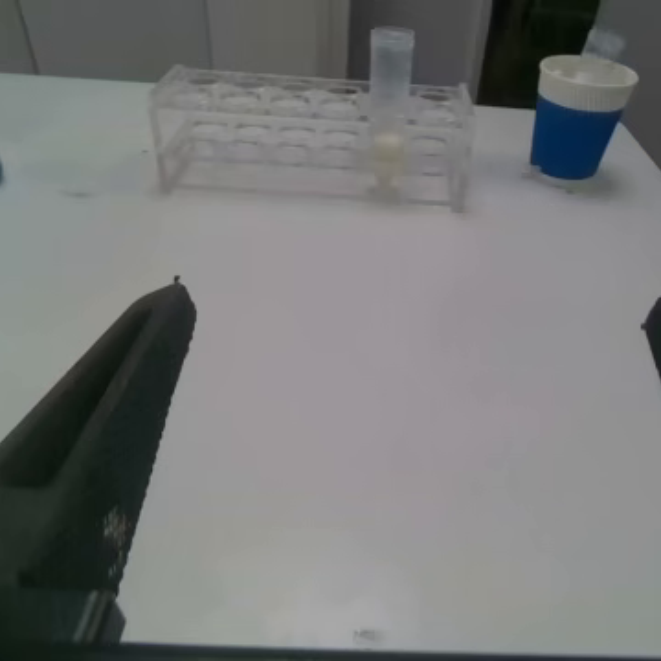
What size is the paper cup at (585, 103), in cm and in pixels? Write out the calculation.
True size ≈ 9.8 cm
Endpoints: (577, 179), (590, 57)
Apparent size = √((590 − 577)² + (179 − 57)²) = 123 px
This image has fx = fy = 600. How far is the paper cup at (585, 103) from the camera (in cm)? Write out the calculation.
Distance = focal length × true size / apparent size = 600 × 9.8 / 123 = 47.8 cm
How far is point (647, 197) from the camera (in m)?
0.507
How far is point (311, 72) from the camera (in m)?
1.075
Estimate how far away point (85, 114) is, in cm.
57.2
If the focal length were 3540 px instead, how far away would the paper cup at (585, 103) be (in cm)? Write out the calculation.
Distance = focal length × true size / apparent size = 3540 × 9.8 / 123 = 282.0 cm
